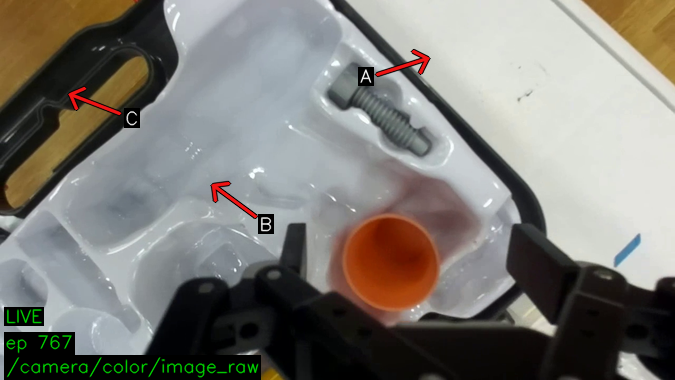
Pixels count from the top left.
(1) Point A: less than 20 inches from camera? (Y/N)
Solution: Y
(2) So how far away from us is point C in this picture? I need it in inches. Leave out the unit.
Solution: 7.4
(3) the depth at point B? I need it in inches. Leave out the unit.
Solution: 8.3
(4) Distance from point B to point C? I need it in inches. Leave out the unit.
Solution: 3.1
